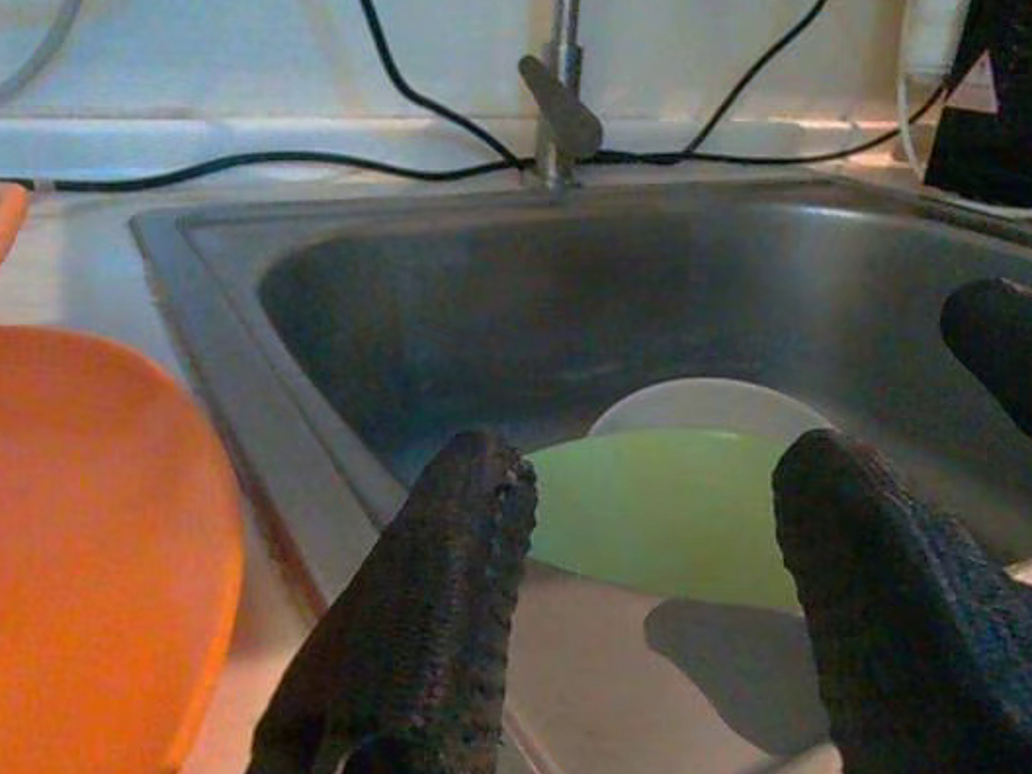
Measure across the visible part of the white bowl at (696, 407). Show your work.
Real size: about 12.4 cm
Edge pixels: (616, 404), (821, 414)
Size in pixels = sqrt((821 - 616)^2 + (414 - 404)^2) = 205 px
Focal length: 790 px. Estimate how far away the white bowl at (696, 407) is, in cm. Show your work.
Depth = focal length * real size / size in pixels = 790 * 12.4 / 205 = 47.8 cm
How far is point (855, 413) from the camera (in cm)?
60.9
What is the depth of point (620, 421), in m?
0.473
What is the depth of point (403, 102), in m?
0.512
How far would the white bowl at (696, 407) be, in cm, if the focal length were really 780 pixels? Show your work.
Depth = focal length * real size / size in pixels = 780 * 12.4 / 205 = 47.2 cm
